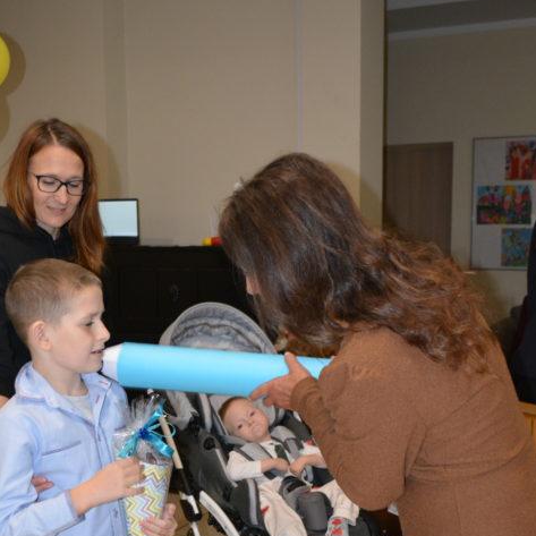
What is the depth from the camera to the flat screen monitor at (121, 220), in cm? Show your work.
Opposite edges: (118, 198), (118, 240)
True size across the view ≈ 27.2 cm
Apparent size = 240 − 198 = 42 px
Focal length ≈ 810 px
Depth = focal length × true size ÷ apparent size = 810 × 27.2 ÷ 42 = 524.6 cm
